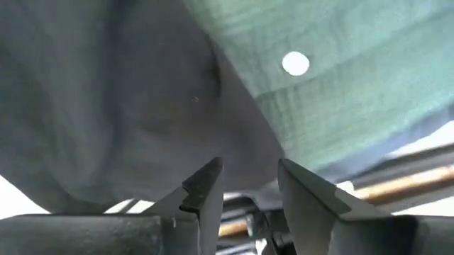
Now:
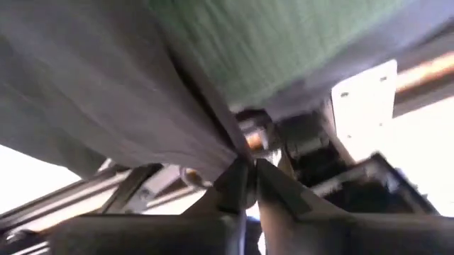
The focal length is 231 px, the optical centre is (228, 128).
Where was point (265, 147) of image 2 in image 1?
[250, 234]
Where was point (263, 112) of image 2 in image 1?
[254, 200]
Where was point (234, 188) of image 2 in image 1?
on the gripper
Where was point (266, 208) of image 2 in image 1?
on the gripper
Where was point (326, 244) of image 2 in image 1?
on the gripper
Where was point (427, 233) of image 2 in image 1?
on the gripper
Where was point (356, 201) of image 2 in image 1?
on the gripper
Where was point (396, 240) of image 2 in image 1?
on the gripper
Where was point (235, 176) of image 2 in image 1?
on the gripper
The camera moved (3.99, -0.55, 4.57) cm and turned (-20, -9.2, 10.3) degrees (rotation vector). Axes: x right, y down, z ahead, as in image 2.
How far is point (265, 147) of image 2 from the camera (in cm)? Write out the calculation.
Match in image 1: (250, 234)
Lens distortion: small
Corrected for the turn = (250, 234) rotated by (20, 9.2, -10.3) degrees = (296, 140)
Parallax in x = 296 - 265 = 31 px
Pixels from centre = 296 - 228 = 68 px
Depth = (focal length * move right - pixels from centre * move ahead) / parallax = (231 * 3.99 - 68 * 4.57) / 31 = (921.69 - 310.76) / 31 = 610.93 / 31 = 19.7 cm
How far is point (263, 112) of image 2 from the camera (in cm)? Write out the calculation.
Match in image 1: (254, 200)
Lens distortion: small
Corrected for the turn = (254, 200) rotated by (20, 9.2, -10.3) degrees = (296, 109)
Parallax in x = 296 - 263 = 33 px
Pixels from centre = 296 - 228 = 68 px
Depth = (focal length * move right - pixels from centre * move ahead) / parallax = (231 * 3.99 - 68 * 4.57) / 33 = (921.69 - 310.76) / 33 = 610.93 / 33 = 18.5 cm
